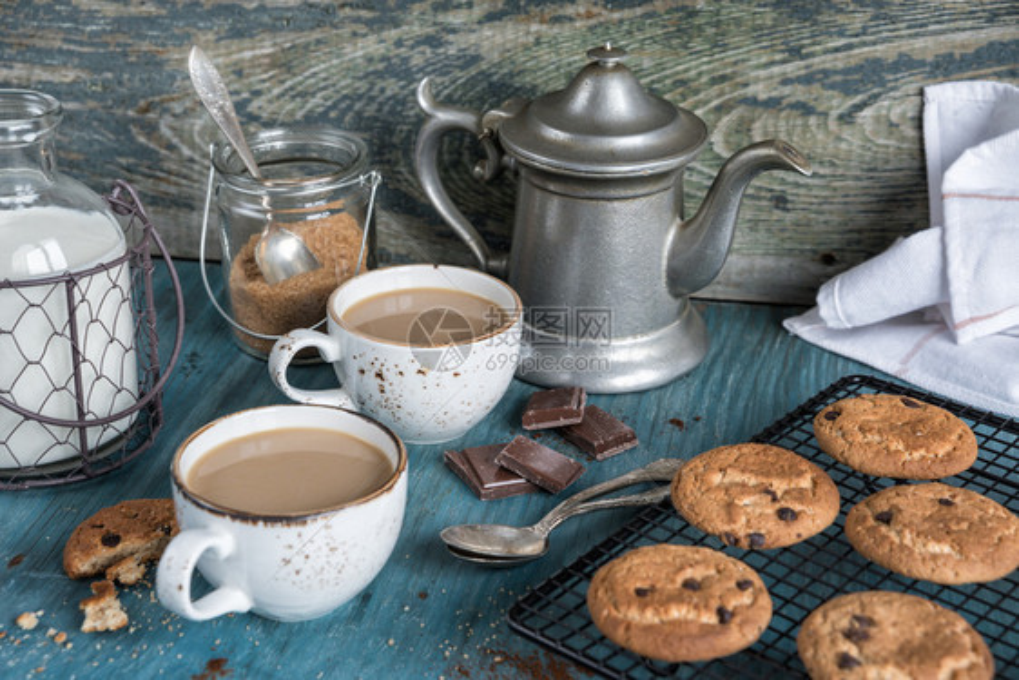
**Please report the distance between the lens and the glass jar with brown sugar seen at (x=300, y=205).
1) 46 centimetres
2) 98 centimetres
3) 142 centimetres
4) 67 centimetres**
2

**Which of the two, the white ceramic cup seen at (x=405, y=367) or point (x=677, y=68), is further from the camera?
1) point (x=677, y=68)
2) the white ceramic cup seen at (x=405, y=367)**
1

**Tell me how far into the scene the teaspoon seen at (x=274, y=236) sits, measured from the camera.
1) 210 centimetres
2) 97 centimetres**
2

**What's the straight distance from the glass jar with brown sugar seen at (x=300, y=205) over to the white ceramic cup seen at (x=405, y=367)?
1) 16 centimetres
2) 8 centimetres**
1

**I'd like the distance from the camera to the metal teapot seen at (x=601, y=222).
1) 93 centimetres
2) 143 centimetres**
1

